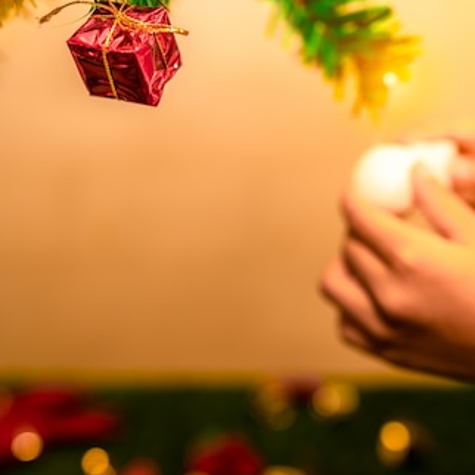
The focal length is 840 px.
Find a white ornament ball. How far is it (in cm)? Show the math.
Pixel: (397, 171)
Edges: (353, 189), (456, 151)
Size in pixels = sqrt((456 - 353)^2 + (189 - 151)^2) = 110 px
Real size: about 4.9 cm
Distance = focal length * real size / size in pixels = 840 * 4.9 / 110 = 37.4 cm
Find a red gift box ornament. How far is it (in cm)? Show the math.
Pixel: (127, 52)
Edges: (68, 46), (180, 58)
Size in pixels = sqrt((180 - 68)^2 + (58 - 46)^2) = 113 px
Real size: about 3.1 cm
Distance = focal length * real size / size in pixels = 840 * 3.1 / 113 = 23.0 cm
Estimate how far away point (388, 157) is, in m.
0.369
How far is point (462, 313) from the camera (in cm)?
31.3
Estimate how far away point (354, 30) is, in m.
0.309
